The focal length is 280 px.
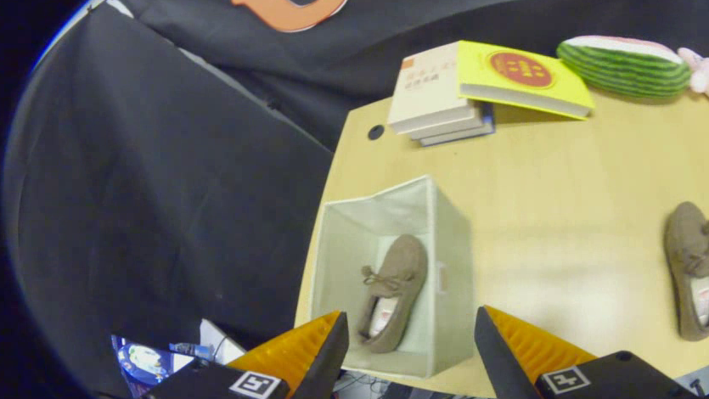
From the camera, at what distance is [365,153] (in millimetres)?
736

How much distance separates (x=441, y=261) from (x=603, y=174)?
324mm

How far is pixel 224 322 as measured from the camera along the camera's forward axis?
3.257 ft

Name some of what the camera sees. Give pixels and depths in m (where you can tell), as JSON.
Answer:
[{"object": "watermelon-slice plush", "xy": [623, 66]}, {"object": "open fabric box", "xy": [449, 259], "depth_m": 0.313}]

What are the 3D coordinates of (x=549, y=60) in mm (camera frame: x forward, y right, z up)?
(401, 381, 344)

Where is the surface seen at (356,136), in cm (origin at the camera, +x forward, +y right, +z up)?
(81.4, 0.0, 21.6)

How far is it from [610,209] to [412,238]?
1.104 feet

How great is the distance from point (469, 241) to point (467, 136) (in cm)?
26.3

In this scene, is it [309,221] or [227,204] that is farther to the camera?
[309,221]

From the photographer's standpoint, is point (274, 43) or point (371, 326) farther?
point (274, 43)

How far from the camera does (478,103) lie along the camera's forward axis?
48.0cm

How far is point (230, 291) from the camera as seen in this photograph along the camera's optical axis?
1.018 metres

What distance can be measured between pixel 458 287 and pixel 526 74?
0.442m

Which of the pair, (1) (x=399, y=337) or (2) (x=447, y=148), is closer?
(1) (x=399, y=337)

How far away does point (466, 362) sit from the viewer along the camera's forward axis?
0.320 m

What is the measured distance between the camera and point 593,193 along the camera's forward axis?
12.34 inches

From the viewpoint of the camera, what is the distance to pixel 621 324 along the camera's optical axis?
19.7 cm

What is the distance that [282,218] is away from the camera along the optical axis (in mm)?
1152
